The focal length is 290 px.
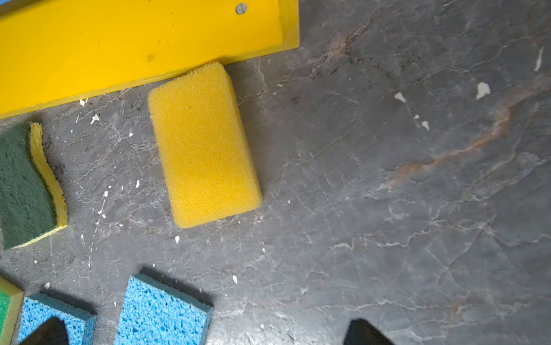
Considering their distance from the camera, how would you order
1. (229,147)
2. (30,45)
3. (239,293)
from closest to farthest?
(229,147), (239,293), (30,45)

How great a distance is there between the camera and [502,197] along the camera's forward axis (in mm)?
226

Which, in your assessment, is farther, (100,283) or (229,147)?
(100,283)

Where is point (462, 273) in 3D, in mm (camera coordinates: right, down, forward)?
(119, 62, 225)

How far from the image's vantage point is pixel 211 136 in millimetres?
221

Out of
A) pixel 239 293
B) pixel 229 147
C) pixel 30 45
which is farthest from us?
pixel 30 45

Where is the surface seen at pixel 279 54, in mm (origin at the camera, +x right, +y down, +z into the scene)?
(1, -92, 244)

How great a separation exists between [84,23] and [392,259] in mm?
334

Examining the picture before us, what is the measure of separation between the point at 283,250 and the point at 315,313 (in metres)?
0.048

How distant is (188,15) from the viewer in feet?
0.792

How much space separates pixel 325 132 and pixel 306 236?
77mm

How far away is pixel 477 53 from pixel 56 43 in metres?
0.363

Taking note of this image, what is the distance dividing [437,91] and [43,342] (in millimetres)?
257

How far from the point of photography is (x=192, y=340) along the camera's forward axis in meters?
0.225

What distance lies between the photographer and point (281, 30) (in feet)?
0.759

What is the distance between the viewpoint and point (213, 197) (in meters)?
0.219

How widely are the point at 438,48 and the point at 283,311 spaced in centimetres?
21.2

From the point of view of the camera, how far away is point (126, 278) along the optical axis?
0.814ft

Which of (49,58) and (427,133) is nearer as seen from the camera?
(427,133)

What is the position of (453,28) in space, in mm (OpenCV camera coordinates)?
(119, -94, 233)

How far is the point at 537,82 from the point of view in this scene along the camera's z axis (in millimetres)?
227

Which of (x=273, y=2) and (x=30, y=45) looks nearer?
(x=273, y=2)

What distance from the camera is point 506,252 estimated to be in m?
0.224
